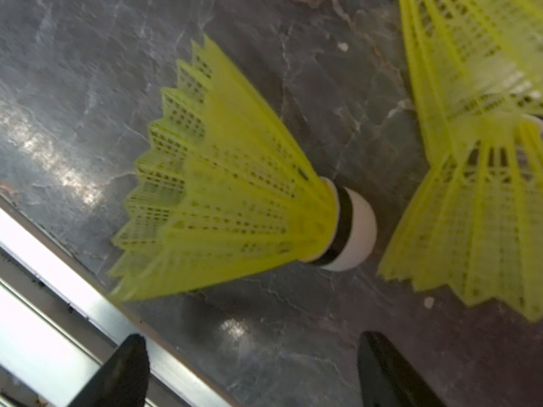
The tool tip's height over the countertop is 3.3 centimeters.
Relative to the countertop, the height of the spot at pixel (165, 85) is 0.0 centimeters.
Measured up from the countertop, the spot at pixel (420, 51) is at 2.1 centimeters.
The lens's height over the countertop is 12.3 centimeters.
